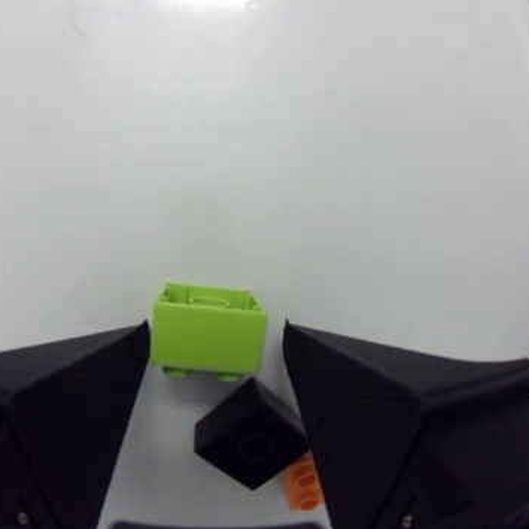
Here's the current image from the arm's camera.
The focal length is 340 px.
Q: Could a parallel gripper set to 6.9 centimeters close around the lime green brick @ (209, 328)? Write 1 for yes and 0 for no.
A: 1
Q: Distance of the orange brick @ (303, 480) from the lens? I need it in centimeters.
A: 11.0 centimeters.
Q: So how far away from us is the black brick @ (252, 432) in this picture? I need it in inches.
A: 4.0 inches.
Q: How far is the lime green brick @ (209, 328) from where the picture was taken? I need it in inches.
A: 3.6 inches.
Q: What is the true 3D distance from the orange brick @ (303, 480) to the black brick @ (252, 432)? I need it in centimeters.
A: 4.1 centimeters.
